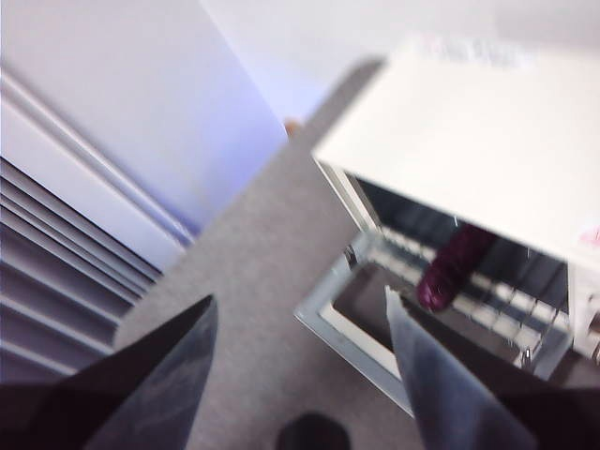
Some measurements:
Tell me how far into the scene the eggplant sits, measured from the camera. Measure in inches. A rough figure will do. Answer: 17 inches
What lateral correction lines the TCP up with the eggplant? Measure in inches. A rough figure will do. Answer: right 6 inches
